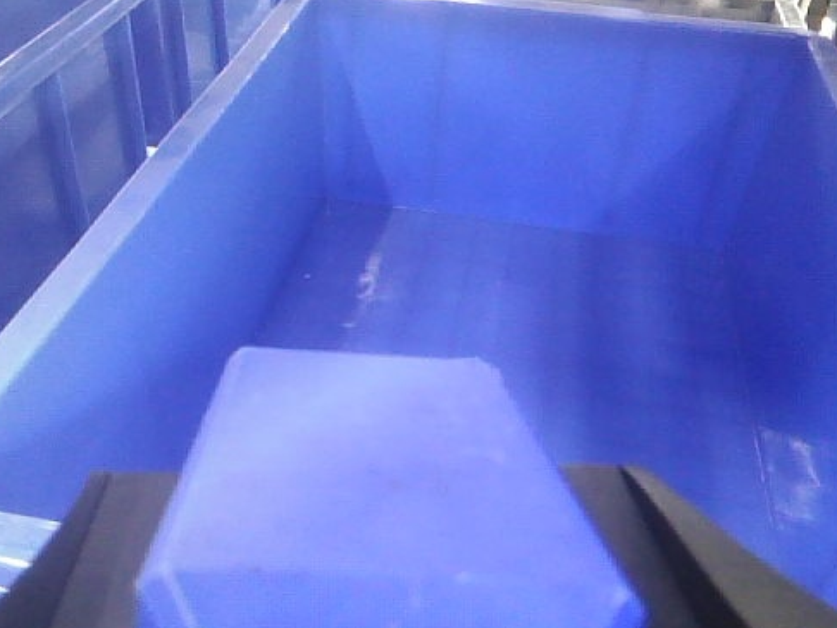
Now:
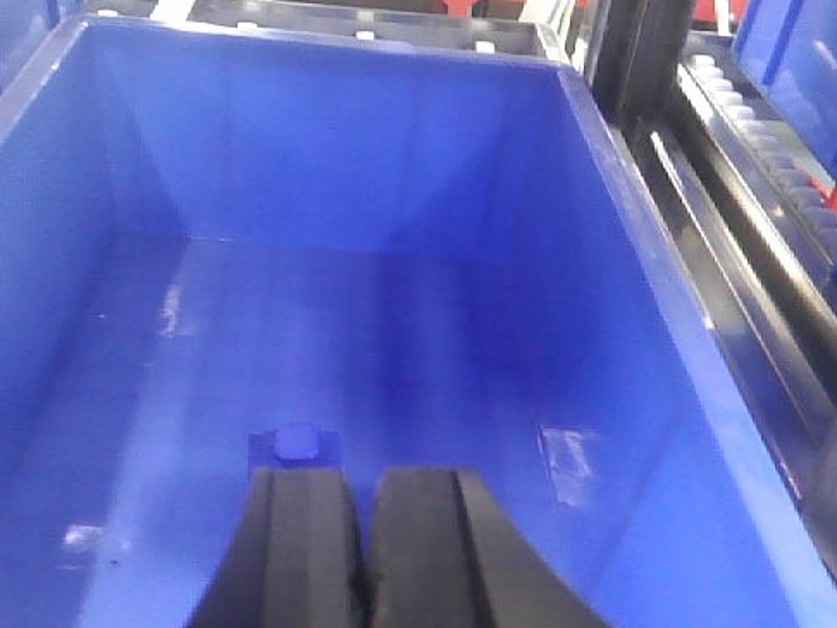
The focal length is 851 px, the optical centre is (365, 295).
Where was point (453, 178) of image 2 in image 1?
[677, 156]
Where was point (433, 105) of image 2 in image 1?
[660, 77]
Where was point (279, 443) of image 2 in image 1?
hidden
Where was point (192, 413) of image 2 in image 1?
hidden
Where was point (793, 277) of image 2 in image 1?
out of view
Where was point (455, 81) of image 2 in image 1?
[688, 51]
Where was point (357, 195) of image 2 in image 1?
[568, 171]
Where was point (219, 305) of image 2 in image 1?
[419, 274]
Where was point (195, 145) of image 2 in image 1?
[407, 114]
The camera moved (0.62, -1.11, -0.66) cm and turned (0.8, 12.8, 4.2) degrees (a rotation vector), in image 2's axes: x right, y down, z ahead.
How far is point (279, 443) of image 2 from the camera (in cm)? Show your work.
Same point in image 1: hidden, so can't triangulate
Depth: about 40.0 cm
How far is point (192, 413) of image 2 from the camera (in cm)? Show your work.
Same point in image 1: hidden, so can't triangulate
Depth: about 52.6 cm
